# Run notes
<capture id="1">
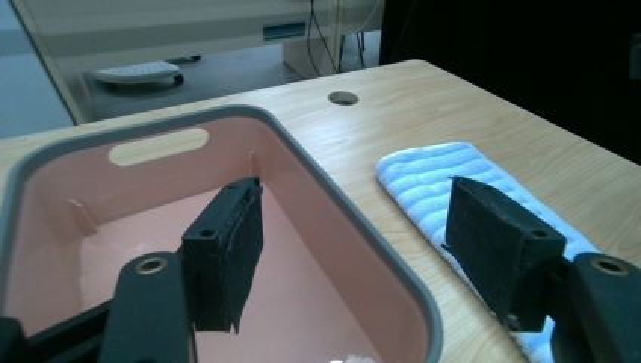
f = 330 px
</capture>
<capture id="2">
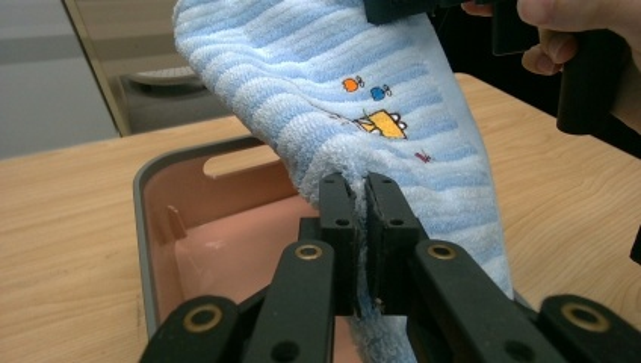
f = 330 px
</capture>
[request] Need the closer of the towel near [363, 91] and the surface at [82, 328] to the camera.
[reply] The towel near [363, 91].
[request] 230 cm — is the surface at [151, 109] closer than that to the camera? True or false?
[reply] True.
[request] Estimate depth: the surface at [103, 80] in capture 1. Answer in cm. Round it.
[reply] 163 cm.
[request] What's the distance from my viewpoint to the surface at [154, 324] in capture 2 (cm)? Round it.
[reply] 17 cm.
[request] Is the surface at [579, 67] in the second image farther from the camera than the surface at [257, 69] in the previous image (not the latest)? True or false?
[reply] False.
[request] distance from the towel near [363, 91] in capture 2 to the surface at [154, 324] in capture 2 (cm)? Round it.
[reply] 16 cm.
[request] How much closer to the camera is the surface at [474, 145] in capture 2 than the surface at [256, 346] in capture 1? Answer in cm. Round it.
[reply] 5 cm.
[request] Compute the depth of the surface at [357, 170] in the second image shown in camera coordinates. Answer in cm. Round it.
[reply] 12 cm.
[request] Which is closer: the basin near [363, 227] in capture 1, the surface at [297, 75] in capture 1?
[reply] The basin near [363, 227] in capture 1.
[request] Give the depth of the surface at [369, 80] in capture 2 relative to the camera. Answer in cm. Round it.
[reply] 18 cm.
